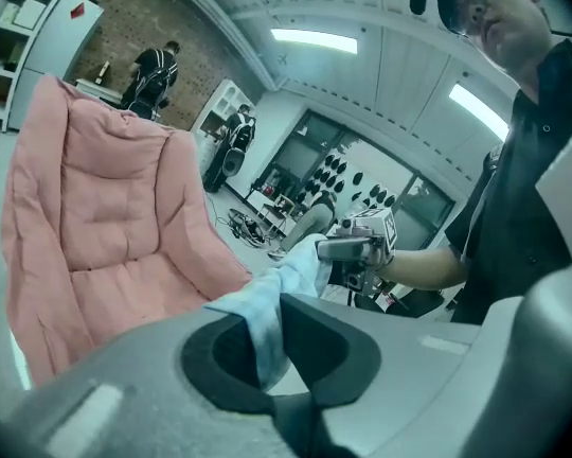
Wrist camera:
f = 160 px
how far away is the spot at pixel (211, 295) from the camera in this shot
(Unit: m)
roughly 0.49 metres

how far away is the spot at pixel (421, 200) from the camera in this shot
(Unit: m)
roughly 2.50 metres

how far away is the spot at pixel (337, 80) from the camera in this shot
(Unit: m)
roughly 1.97 metres

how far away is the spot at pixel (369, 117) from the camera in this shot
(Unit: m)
roughly 2.32 metres

